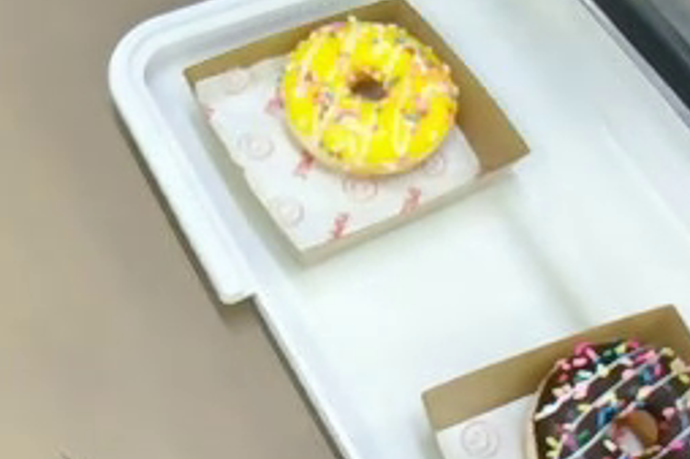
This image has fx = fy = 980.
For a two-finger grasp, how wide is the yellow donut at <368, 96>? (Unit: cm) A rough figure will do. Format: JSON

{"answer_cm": 10}

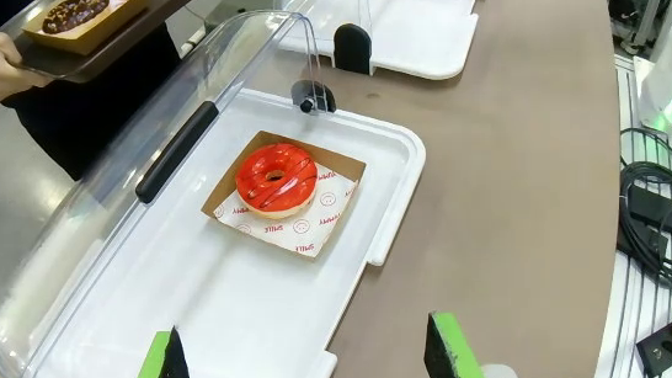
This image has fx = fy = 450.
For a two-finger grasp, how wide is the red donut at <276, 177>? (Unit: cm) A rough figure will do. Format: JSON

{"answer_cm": 9}

